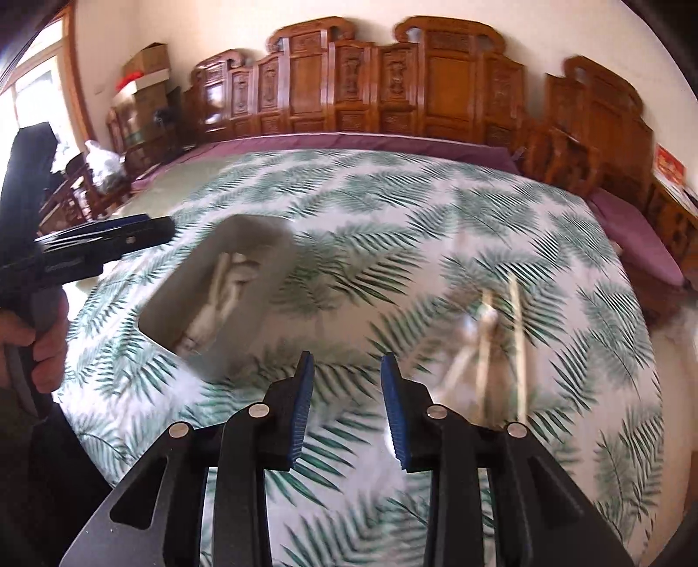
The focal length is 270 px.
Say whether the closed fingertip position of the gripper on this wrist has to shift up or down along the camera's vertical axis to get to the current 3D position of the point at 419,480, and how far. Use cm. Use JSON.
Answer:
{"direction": "down", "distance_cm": 11.0}

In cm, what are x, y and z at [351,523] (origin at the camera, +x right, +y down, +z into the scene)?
(0.3, 17.5, 15.0)

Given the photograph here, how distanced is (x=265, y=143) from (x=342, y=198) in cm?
100.5

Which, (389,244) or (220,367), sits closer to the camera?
(220,367)

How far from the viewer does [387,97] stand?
1000mm

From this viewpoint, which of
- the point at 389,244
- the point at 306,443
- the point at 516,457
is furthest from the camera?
the point at 389,244

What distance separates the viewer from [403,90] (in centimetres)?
95.5

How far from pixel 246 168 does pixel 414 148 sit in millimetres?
657

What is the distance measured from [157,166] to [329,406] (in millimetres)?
1805

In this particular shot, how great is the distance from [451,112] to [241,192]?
1006 mm

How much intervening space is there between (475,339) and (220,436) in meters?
0.244

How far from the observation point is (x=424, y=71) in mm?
863

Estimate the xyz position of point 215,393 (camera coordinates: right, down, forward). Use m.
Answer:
(-0.130, 0.098, 0.231)

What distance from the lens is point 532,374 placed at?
0.214 m

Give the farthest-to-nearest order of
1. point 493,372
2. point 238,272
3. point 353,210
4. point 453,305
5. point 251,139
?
point 251,139, point 353,210, point 238,272, point 453,305, point 493,372

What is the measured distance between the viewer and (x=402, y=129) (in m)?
1.070

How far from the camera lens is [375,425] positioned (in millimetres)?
205

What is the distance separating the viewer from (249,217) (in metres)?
0.344

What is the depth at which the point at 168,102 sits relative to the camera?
1.263 m

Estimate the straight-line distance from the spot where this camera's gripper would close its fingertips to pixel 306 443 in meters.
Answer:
0.117

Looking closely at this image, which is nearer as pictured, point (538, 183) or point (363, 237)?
point (363, 237)

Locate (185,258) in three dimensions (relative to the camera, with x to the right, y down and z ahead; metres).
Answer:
(-0.203, -0.045, 0.292)

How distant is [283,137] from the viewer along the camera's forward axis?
1.194 m

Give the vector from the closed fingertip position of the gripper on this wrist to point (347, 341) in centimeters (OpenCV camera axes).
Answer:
(-0.1, 1.0, 13.4)

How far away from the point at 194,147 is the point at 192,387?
188.0 cm

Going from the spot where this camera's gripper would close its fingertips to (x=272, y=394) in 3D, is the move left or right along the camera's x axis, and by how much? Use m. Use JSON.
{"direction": "left", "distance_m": 0.028}
